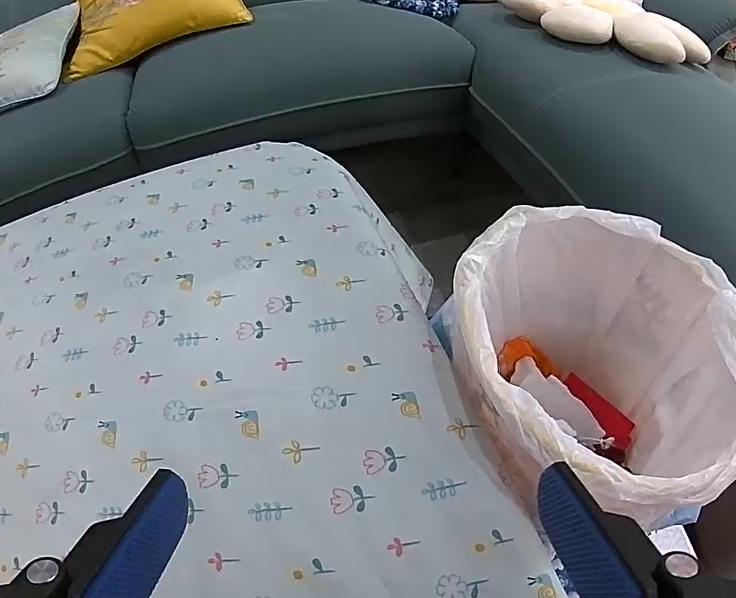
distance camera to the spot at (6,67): 722 millimetres
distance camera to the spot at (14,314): 341 millimetres
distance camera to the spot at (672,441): 335 millimetres
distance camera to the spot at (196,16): 844 millimetres
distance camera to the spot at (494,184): 1180 millimetres
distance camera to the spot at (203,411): 283 millimetres
